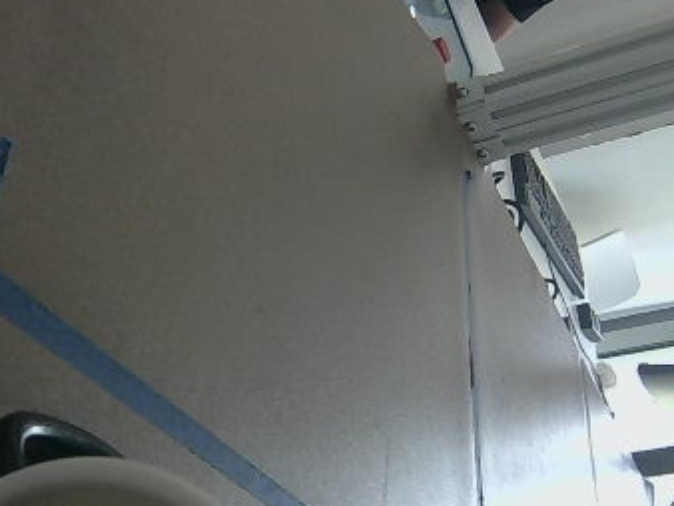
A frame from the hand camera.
Prompt: Tell me how far into the scene the spot at <94, 315> sits, measured from the camera.
Response: 9.9 inches

Prompt: Which is the more faraway one, the spot at <238, 257> or the spot at <50, 337>?
Response: The spot at <238, 257>

Prompt: How far back from the lens is the spot at <222, 275>?
Response: 12.7 inches

